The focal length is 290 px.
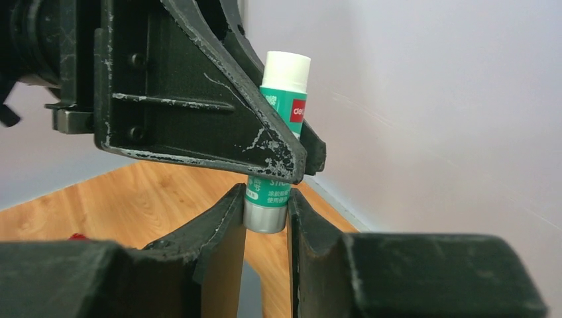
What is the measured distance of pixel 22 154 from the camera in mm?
585

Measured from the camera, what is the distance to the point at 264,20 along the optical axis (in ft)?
2.164

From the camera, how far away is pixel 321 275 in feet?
0.161

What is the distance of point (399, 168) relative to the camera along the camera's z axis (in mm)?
514

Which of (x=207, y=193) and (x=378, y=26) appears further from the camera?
(x=207, y=193)

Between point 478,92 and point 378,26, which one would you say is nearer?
point 478,92

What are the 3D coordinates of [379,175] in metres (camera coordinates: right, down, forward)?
(0.198, 0.035, 0.554)

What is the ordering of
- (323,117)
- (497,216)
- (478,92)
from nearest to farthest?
(478,92), (497,216), (323,117)

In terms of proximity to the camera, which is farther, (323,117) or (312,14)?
(323,117)

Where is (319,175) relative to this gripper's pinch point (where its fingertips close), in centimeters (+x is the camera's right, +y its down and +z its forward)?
(10.7, 2.6, 55.7)

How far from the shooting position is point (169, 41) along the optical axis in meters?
0.112

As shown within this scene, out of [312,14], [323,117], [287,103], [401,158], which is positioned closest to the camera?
[287,103]

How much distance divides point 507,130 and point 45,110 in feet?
2.598

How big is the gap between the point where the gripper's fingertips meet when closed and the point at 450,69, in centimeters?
37.3

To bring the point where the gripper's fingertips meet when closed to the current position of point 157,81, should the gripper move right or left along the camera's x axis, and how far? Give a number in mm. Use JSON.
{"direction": "left", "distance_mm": 44}

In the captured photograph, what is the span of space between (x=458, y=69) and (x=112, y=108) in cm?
42.6

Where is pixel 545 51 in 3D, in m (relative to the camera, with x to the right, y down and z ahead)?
(0.295, -0.117, 0.313)

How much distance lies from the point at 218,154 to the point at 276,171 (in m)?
0.025

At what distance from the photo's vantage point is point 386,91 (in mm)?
479

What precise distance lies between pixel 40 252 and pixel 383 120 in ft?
1.715

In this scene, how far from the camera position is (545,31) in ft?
1.012

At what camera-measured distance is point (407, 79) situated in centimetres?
44.4

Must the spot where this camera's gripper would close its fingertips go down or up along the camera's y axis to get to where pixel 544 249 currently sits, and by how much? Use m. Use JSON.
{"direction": "down", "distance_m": 0.105}

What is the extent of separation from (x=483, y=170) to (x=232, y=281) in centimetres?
43.2

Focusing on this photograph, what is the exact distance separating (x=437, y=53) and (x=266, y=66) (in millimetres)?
386

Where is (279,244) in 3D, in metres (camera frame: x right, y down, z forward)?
(0.002, 0.175, 0.568)

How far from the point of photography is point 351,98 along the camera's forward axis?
543 mm
